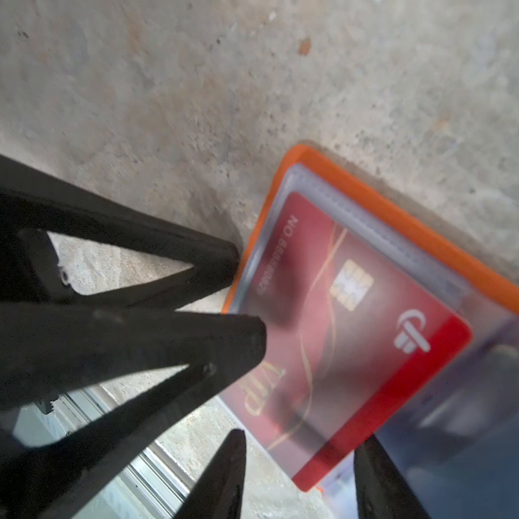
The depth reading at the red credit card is 8.0cm.
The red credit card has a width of 5.7cm.
